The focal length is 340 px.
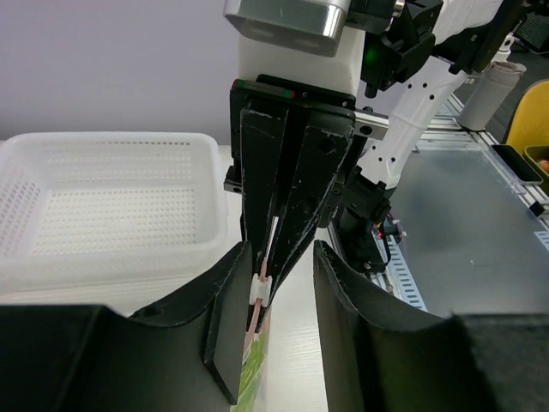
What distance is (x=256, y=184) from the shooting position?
0.561 ft

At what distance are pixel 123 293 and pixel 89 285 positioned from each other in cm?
5.3

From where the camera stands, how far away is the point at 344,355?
68 millimetres

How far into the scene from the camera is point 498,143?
94.4 centimetres

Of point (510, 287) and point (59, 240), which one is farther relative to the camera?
point (510, 287)

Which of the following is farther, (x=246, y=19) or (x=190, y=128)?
(x=190, y=128)

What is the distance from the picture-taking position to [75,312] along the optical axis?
3.4cm

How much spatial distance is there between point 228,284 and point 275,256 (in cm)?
8.5

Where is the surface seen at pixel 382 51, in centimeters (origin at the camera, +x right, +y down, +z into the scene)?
(7.6, -11.4, 24.4)

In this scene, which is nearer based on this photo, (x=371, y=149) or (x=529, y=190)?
(x=371, y=149)

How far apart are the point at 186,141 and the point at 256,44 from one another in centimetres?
50.6

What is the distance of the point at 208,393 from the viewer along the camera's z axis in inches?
2.88

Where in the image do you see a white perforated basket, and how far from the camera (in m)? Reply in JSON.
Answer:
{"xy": [111, 197], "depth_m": 0.632}

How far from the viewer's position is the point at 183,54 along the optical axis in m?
0.663

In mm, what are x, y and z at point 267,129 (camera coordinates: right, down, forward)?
(-5, -36, 155)

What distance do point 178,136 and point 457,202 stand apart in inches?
24.56

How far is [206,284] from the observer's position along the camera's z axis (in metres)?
0.095

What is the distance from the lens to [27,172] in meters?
0.574

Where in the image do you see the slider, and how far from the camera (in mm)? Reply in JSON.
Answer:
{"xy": [260, 292], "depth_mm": 179}
